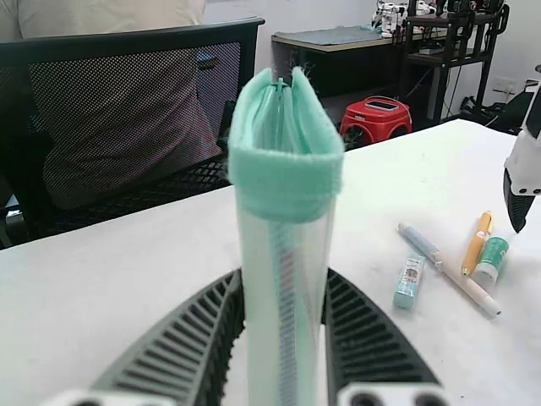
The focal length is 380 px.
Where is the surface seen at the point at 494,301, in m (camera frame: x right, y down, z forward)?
(0.186, 0.082, 0.321)

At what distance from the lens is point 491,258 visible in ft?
1.176

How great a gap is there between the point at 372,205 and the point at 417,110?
92.97 inches

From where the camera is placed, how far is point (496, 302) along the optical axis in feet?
1.077

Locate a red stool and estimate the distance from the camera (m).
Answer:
(376, 118), 2.315 m

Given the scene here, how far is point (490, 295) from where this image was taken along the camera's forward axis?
33.6 cm

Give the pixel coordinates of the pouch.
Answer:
(283, 169)

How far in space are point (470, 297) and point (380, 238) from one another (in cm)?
11.2

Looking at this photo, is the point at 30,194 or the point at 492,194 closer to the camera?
the point at 492,194

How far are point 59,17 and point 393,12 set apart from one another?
2331 millimetres

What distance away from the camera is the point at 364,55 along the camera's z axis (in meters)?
2.744

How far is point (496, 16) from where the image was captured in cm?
227.0

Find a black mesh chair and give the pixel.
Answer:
(128, 111)

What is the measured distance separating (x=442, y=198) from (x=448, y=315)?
0.209 meters

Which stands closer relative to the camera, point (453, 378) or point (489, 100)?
point (453, 378)

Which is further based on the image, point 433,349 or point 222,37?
point 222,37

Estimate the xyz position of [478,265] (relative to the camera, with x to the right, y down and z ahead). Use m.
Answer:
(0.194, 0.058, 0.359)

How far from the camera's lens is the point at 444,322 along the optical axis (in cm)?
31.5

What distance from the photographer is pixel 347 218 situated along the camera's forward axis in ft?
1.538

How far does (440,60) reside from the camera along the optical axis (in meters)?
2.222
